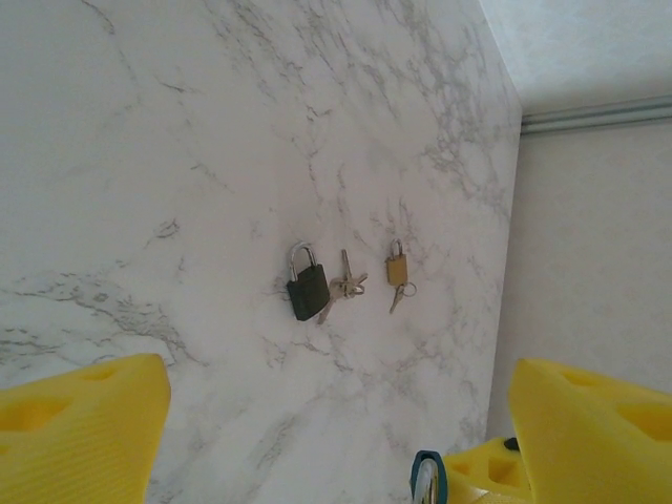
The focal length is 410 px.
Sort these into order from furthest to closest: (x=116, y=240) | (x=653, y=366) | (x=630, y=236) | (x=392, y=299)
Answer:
1. (x=630, y=236)
2. (x=653, y=366)
3. (x=392, y=299)
4. (x=116, y=240)

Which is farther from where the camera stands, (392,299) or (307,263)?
(392,299)

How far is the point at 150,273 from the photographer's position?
0.654 ft

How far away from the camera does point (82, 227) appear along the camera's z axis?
17.4 cm

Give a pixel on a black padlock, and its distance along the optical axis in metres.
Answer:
(307, 286), 0.276 metres

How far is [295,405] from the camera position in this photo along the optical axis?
289 mm

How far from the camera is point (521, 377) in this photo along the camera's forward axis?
90 mm

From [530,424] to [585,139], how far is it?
0.826m

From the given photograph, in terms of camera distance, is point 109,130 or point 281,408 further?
point 281,408

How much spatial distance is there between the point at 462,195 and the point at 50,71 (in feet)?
1.543

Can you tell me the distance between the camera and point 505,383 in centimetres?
72.3

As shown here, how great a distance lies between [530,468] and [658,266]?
2.403 ft

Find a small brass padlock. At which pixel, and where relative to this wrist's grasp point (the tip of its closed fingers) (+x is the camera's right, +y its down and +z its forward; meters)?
(397, 269), offset (0.058, -0.012, 0.292)

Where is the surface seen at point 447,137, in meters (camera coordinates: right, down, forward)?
(0.135, -0.135, 0.490)

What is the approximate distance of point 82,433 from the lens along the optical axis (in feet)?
0.215

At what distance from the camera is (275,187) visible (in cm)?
26.4

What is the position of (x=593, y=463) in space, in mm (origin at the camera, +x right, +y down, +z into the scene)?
(42, 34, 65)

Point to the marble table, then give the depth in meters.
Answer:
(210, 126), 0.223 meters

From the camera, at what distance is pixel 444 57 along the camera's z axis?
1.542 feet

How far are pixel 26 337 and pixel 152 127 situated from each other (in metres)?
0.106
